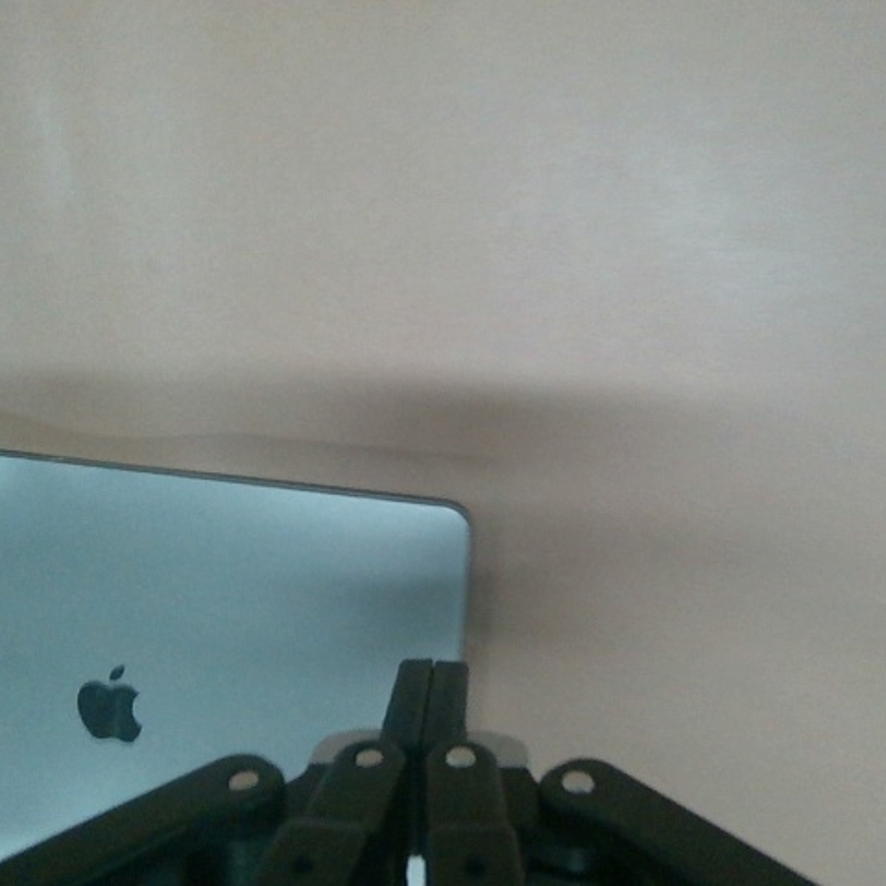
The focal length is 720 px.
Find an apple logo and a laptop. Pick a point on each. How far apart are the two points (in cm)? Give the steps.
Apple logo: pixel (104, 702), depth ≈ 31.1 cm
Laptop: pixel (107, 628), depth ≈ 30.5 cm
Offset across the image ≈ 3.5 cm
Depth offset = 31.1 - 30.5 = 0.6 cm
Straight-line distance = √(offset across the image² + depth offset²) = √(3.5² + 0.6²) = 3.6 cm
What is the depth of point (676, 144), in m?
0.26
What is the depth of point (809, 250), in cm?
26.1
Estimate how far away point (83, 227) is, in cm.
28.8
